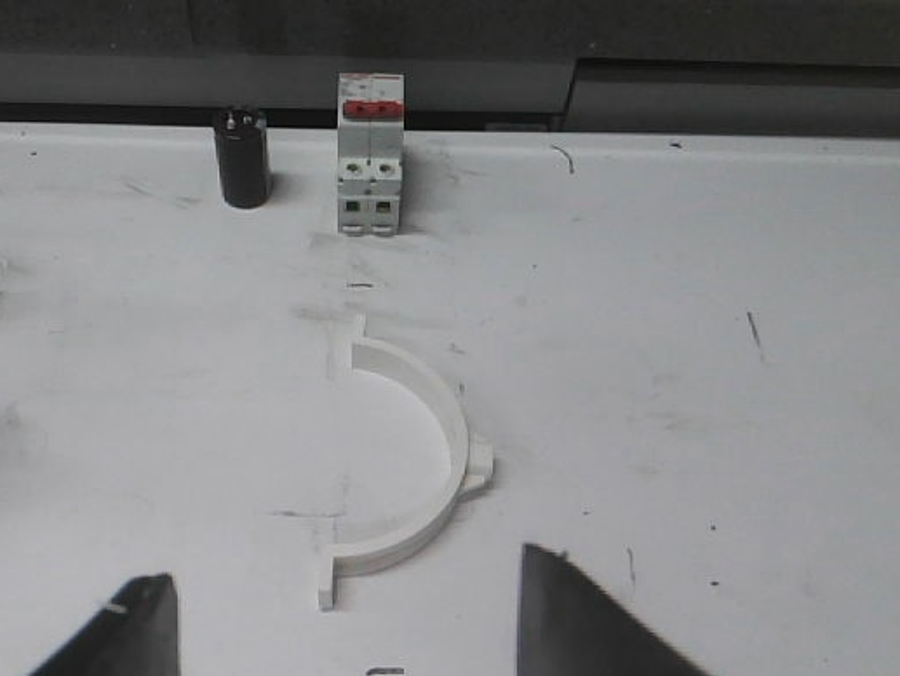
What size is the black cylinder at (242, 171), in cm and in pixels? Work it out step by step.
Real size ≈ 5.7 cm
Edges: (238, 108), (245, 208)
Size in pixels = √((245 - 238)² + (208 - 108)²) = 100 px
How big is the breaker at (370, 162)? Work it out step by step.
Real size ≈ 8.5 cm
Edges: (370, 74), (370, 232)
Size in pixels = 232 - 74 = 158 px
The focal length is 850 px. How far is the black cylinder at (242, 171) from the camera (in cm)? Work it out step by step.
Distance from the camera = focal length × real size / size in pixels = 850 × 5.7 / 100 = 48.5 cm
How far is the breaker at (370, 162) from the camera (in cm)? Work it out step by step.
Distance from the camera = focal length × real size / size in pixels = 850 × 8.5 / 158 = 45.7 cm
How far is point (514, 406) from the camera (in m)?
0.429
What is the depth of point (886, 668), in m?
0.352
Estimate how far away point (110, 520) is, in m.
0.393
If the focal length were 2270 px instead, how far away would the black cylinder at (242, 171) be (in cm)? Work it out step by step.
Distance from the camera = focal length × real size / size in pixels = 2270 × 5.7 / 100 = 129.4 cm
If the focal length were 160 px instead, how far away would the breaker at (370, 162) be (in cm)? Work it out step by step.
Distance from the camera = focal length × real size / size in pixels = 160 × 8.5 / 158 = 8.6 cm
